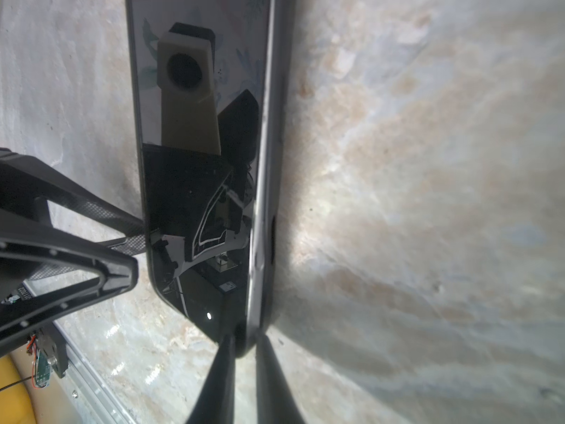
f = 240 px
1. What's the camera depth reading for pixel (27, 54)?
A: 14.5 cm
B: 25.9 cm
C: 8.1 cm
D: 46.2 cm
A: 14.5 cm
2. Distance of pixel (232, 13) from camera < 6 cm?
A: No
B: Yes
A: No
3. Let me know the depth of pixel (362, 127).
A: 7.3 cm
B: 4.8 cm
A: 7.3 cm
